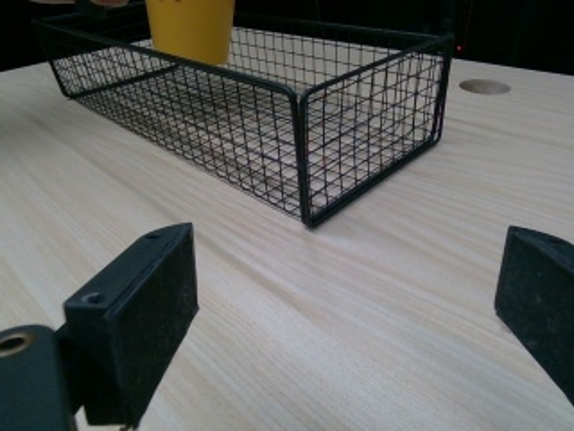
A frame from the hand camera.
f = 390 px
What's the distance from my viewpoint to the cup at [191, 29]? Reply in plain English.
Somewhere near 12.2 inches.
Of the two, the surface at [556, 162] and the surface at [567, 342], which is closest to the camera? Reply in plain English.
That's the surface at [567, 342].
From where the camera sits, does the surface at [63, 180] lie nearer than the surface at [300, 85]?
Yes.
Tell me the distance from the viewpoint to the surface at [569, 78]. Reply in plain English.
15.6 inches.
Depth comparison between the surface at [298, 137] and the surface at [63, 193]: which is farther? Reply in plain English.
The surface at [63, 193], I'd say.
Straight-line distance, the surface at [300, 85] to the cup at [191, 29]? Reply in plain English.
About 5.9 inches apart.
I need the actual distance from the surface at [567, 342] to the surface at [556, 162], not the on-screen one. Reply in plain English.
9.5 inches or so.
